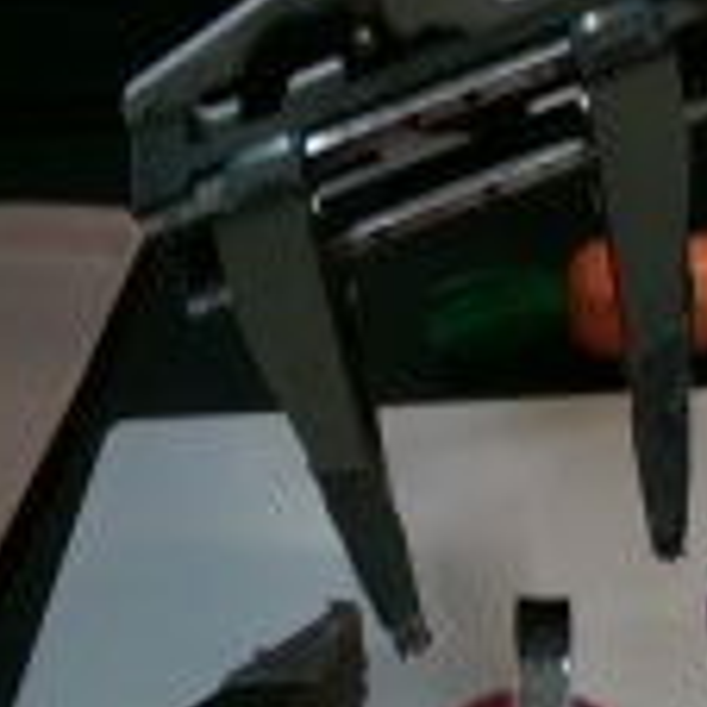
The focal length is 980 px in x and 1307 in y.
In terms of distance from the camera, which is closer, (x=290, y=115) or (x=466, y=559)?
(x=290, y=115)

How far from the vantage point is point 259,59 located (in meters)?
0.215

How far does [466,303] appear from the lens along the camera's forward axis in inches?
13.65

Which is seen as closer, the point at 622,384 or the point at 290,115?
the point at 290,115

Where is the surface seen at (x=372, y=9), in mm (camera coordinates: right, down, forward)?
(4, -52, 205)

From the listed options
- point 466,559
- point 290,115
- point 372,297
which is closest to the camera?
point 290,115

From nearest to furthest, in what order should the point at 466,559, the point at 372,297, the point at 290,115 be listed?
the point at 290,115 → the point at 466,559 → the point at 372,297

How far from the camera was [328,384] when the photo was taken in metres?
0.214

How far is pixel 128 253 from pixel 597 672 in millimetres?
253

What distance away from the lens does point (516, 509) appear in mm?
312

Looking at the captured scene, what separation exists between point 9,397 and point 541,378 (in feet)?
0.651

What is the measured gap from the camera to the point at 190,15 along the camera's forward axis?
0.618m

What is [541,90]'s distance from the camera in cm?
20.7

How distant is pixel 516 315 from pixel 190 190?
15.6cm

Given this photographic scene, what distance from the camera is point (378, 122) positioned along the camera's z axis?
20.6cm

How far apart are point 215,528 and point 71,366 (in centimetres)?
9.0

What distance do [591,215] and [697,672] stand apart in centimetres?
20.8

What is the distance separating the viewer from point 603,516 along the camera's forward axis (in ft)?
0.995

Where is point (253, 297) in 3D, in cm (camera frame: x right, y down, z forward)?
(-2.0, -0.9, 21.3)

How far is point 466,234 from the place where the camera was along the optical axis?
1.418ft

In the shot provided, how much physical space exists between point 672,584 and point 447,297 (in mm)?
116

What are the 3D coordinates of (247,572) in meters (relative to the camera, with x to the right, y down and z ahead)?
(-0.032, 0.051, 0.310)
